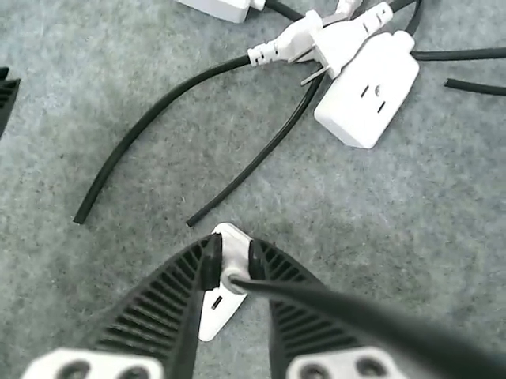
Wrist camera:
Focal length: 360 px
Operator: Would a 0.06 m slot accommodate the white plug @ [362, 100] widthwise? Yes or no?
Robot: Yes
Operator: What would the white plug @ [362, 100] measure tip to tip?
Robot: Somewhere around 6.2 cm.
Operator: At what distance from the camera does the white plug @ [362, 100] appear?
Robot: Estimated at 17.4 cm.
